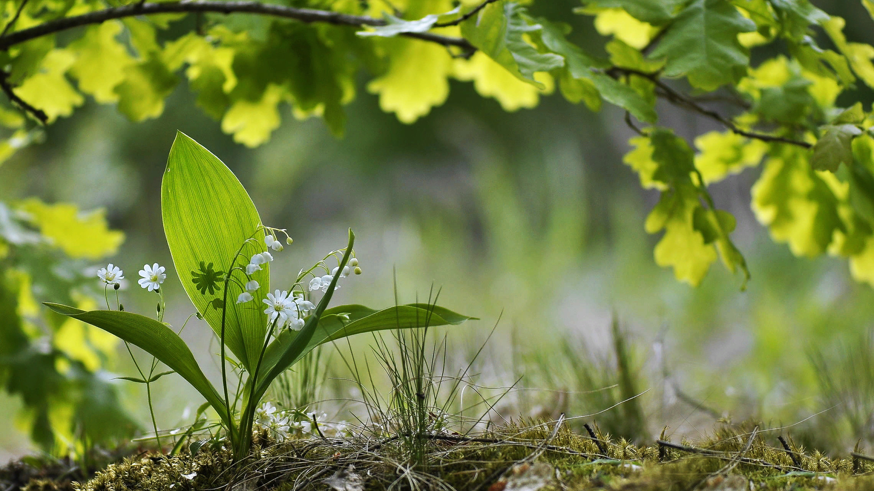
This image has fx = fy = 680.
[request] Can you estimate how far the slender green stem near (251, 392) is from the broad green leaf near (213, 240)?
[reply] 85 mm
[request] Can you estimate how far the dark brown branch near (702, 110) is from the lily of the valley plant near (242, 290)?
[reply] 313 mm
[request] Can you estimate how far the spot at pixel (251, 84) is from the spot at pixel (792, 223)?
[reply] 469 mm
[request] Can you estimate how far the spot at pixel (676, 229) is from the spot at pixel (407, 62)?
[reply] 285 mm
[request] Give me the range from the camera to the lily of the valley plant near (242, 290).
[reply] 373 mm
[request] Give the depth of the slender green stem near (251, 392) relative to the camera.
[reply] 353 mm
[request] Which is further into the scene, the dark brown branch near (702, 110) or the broad green leaf near (213, 240)?
[reply] The dark brown branch
